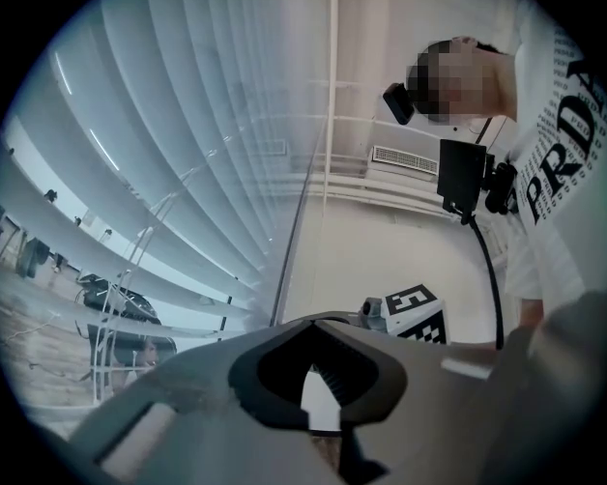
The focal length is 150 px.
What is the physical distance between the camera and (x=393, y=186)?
147.9 centimetres

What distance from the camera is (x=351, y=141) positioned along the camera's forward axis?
4.951 feet

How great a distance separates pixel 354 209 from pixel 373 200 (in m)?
0.299

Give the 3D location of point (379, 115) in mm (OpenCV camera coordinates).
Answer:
(848, -1442, 1219)

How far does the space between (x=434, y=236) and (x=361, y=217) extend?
1.120 metres

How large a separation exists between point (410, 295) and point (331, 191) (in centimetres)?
161.0

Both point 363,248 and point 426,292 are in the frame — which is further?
point 363,248

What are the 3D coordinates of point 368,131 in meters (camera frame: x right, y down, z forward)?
(0.760, -1.307, 1.384)

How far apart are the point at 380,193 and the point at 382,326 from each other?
5.832 ft

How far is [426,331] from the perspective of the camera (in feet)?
0.335

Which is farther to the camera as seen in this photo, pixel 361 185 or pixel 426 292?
pixel 361 185

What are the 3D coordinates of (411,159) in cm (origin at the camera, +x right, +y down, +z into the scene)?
(126.5, -98.1, 134.5)

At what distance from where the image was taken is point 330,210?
1.854 metres

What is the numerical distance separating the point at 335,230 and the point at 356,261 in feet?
1.437

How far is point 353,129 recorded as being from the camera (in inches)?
55.15

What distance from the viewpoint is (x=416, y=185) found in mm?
1466

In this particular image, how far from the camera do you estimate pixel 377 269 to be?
4.777 feet

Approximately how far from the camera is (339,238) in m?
1.651

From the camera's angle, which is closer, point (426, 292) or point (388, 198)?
point (426, 292)

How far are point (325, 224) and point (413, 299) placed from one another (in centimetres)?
164.4

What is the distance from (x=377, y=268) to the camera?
1462 mm
